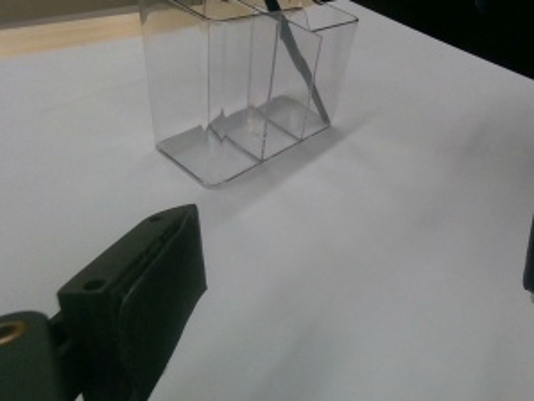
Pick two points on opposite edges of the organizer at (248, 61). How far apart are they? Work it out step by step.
True span ≈ 12.7 cm
Opposite edges: (149, 85), (339, 85)
Span in the image = 339 - 149 = 190 px
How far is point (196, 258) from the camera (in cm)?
8.4
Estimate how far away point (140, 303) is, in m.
0.064
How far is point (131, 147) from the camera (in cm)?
24.9
